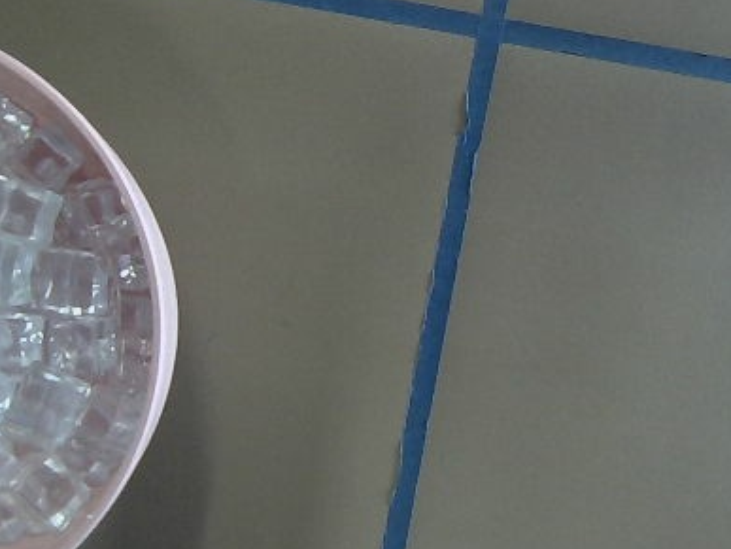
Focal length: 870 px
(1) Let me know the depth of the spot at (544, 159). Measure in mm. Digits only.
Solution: 364
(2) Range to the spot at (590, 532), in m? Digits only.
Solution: 0.362
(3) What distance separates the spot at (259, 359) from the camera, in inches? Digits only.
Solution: 14.8
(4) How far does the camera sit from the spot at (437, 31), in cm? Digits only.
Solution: 37.0
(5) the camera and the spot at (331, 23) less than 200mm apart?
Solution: no
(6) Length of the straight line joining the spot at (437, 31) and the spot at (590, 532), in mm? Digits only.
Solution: 223
